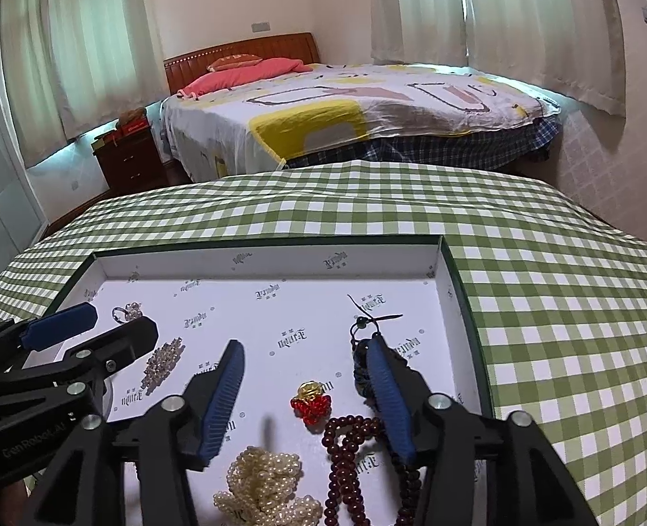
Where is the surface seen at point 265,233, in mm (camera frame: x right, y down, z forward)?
(-56, -29, 277)

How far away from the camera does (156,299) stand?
220mm

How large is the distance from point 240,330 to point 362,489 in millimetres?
128

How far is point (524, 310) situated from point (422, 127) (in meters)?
0.534

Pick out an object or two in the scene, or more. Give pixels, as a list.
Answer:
- black cord (364,328)

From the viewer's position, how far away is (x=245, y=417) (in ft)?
0.465

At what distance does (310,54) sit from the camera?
2.240m

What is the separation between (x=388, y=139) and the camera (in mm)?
543

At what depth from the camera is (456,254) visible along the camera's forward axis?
0.751 ft

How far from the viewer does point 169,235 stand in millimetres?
306

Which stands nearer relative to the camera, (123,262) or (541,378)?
(541,378)

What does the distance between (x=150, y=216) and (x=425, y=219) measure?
0.346 metres

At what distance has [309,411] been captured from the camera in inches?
5.12

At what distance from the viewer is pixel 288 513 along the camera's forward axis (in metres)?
0.089

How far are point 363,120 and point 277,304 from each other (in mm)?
431

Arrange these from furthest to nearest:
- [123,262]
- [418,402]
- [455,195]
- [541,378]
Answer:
[455,195] > [123,262] > [541,378] > [418,402]

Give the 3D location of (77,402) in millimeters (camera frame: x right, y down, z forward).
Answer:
(-73, 41, 57)
